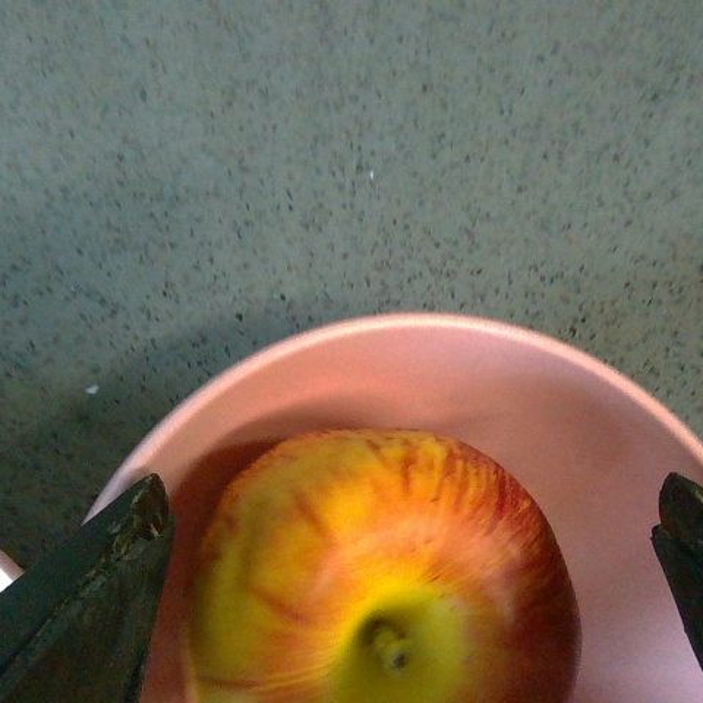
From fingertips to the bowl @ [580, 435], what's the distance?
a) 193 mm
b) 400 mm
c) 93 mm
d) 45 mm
d
